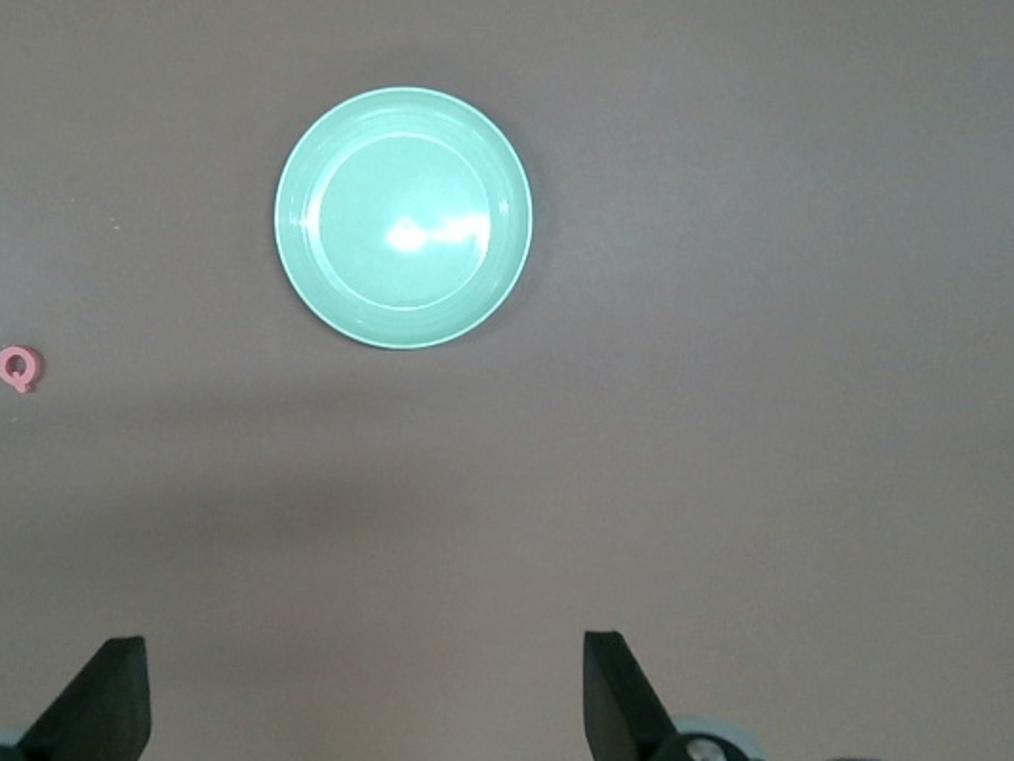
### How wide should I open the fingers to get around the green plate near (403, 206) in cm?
20 cm.

